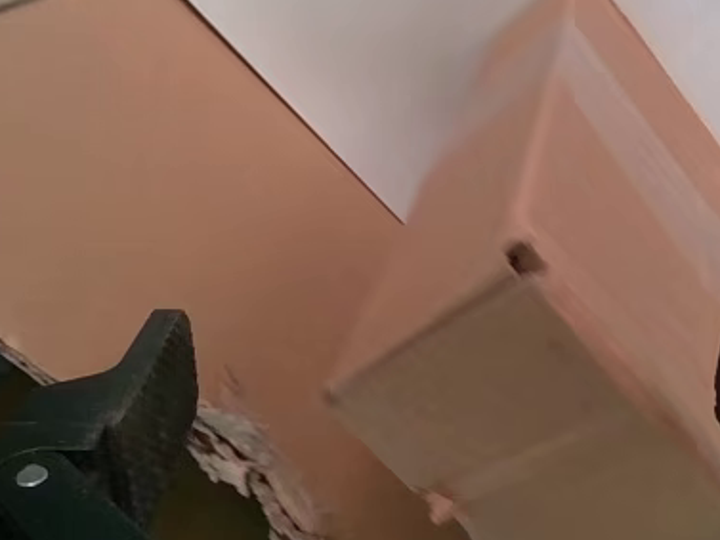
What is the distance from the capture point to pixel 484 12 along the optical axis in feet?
1.176

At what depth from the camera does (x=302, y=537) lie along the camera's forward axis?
259 millimetres

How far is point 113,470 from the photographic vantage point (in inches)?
4.75

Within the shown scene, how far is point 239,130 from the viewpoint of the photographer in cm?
36.3

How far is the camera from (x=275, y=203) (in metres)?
0.354

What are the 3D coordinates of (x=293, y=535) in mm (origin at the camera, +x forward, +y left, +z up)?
(260, 21, -83)

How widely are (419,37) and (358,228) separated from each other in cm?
9.1

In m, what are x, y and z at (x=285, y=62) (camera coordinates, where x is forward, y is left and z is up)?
(0.389, 0.034, 0.096)

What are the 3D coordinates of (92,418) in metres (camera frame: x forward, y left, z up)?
(0.122, 0.039, -0.022)

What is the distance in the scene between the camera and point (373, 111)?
39.6 centimetres

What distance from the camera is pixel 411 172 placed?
0.413 m

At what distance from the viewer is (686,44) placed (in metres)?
0.349

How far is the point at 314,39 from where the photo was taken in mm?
380
